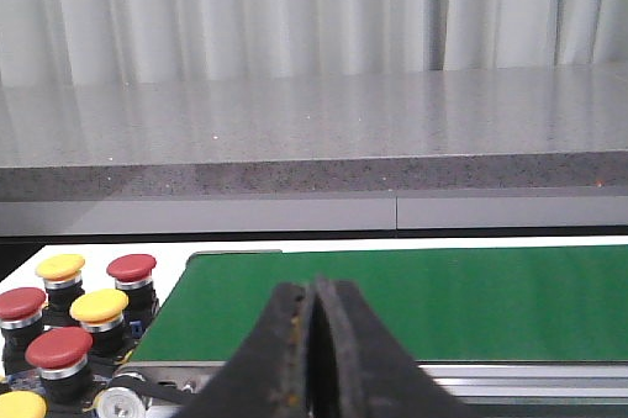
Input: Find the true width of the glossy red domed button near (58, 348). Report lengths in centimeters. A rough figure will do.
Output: 4 centimetres
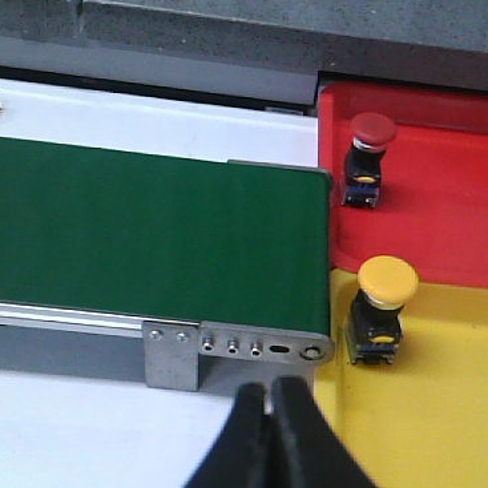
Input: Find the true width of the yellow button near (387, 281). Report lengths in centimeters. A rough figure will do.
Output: 4 centimetres
